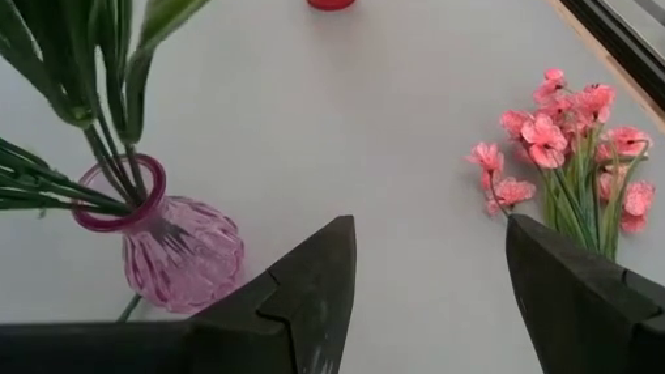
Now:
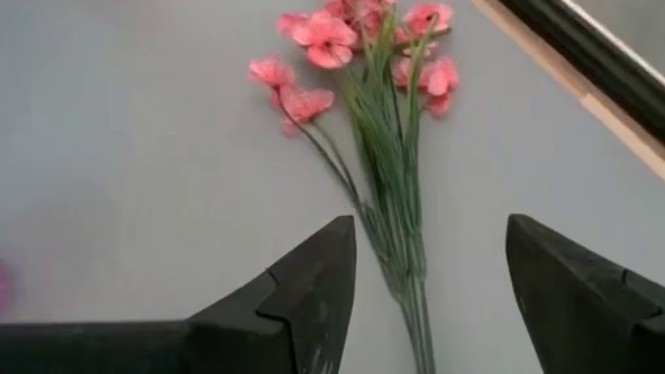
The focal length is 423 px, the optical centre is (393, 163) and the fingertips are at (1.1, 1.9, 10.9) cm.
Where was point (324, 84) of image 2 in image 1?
[528, 178]
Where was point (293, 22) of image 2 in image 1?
[520, 121]
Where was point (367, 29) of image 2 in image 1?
[575, 139]
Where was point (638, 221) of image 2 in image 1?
out of view
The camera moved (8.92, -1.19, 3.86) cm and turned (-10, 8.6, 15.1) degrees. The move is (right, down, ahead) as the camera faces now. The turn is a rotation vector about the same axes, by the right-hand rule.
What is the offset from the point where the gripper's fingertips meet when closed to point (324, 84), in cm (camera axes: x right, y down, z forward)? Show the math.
In image 1: (528, 178)
Lens distortion: small
Without the rotation = (528, 178) rotated by (10, -8.6, -15.1) degrees = (452, 78)
Shift in x = 452 - 324 = 128 px
Pixels from centre = 452 - 393 = 59 px
Depth = (focal length · move right - pixels from centre · move ahead) / shift = (423 · 8.92 - 59 · 3.86) / 128 = (3773.16 - 227.74) / 128 = 3545.42 / 128 = 27.7 cm
Right of the camera = (x - centre x) · depth / focal length = (324 - 393) · 27.7 / 423 = -4.5 cm
Down from the camera = (y - centre y) · depth / focal length = (84 - 163) · 27.7 / 423 = -5.2 cm
From the fingertips = (right, down, depth) - fingertips = (-4.5, -5.2, 27.7) - (1.1, 1.9, 10.9) = (-5.6, -7.1, 16.8) cm
Is that point where the fingertips would close? no
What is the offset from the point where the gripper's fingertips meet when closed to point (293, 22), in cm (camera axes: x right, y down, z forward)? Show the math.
In image 1: (520, 121)
Lens distortion: small
Without the rotation = (520, 121) rotated by (10, -8.6, -15.1) degrees = (432, 23)
Shift in x = 432 - 293 = 139 px
Pixels from centre = 432 - 393 = 39 px
Depth = (focal length · move right - pixels from centre · move ahead) / shift = (423 · 8.92 - 39 · 3.86) / 139 = (3773.16 - 150.54) / 139 = 3622.62 / 139 = 26.1 cm
Right of the camera = (x - centre x) · depth / focal length = (293 - 393) · 26.1 / 423 = -6.2 cm
Down from the camera = (y - centre y) · depth / focal length = (22 - 163) · 26.1 / 423 = -8.7 cm
From the fingertips = (right, down, depth) - fingertips = (-6.2, -8.7, 26.1) - (1.1, 1.9, 10.9) = (-7.3, -10.6, 15.2) cm
Is that point where the fingertips would close? no
